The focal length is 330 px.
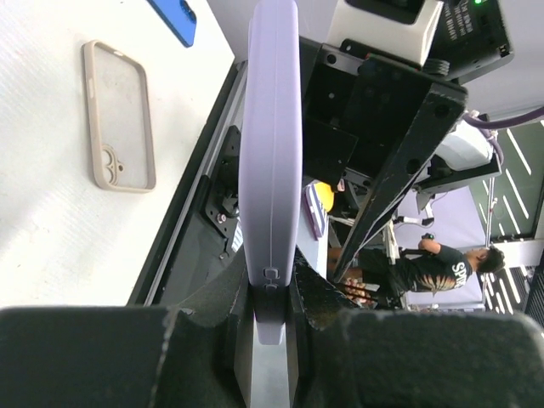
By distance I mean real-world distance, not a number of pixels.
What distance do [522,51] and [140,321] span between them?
809 millimetres

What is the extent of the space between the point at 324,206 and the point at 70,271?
844mm

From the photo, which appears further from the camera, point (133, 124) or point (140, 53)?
point (140, 53)

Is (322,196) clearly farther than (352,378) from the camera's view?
Yes

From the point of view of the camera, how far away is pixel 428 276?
113.12 inches

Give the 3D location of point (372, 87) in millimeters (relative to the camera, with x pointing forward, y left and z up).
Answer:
(189, -56, 69)

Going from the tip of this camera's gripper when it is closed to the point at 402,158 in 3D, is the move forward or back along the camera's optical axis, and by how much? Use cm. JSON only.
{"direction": "forward", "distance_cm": 4.1}

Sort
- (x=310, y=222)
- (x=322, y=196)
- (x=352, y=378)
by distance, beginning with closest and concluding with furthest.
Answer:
(x=352, y=378), (x=310, y=222), (x=322, y=196)

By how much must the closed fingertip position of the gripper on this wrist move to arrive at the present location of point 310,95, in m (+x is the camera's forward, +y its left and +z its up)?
(0.057, -0.024, 0.087)

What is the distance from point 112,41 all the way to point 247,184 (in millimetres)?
378

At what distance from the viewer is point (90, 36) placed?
0.329 m

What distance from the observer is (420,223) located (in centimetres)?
322.6

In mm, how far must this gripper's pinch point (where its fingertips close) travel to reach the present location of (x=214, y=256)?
325

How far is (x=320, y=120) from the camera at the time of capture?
21.9cm

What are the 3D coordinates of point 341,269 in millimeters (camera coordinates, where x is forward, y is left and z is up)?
(206, -42, -37)

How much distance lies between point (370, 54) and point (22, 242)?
26.9 centimetres

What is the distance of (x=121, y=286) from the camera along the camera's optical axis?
318 millimetres

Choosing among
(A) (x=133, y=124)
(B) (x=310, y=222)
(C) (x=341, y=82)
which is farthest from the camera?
(B) (x=310, y=222)

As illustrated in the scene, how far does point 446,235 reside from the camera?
12.661ft

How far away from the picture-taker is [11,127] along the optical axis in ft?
0.815

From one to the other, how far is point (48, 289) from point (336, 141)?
0.243 metres

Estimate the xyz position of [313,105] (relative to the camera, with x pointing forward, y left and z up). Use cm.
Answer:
(21.2, -2.5, 6.6)

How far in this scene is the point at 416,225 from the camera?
137.13 inches

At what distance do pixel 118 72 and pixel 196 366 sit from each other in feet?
1.253

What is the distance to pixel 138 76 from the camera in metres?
0.381

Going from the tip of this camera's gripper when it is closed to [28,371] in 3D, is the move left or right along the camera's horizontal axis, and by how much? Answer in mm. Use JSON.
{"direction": "left", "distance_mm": 20}

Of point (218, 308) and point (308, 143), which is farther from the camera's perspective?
point (308, 143)
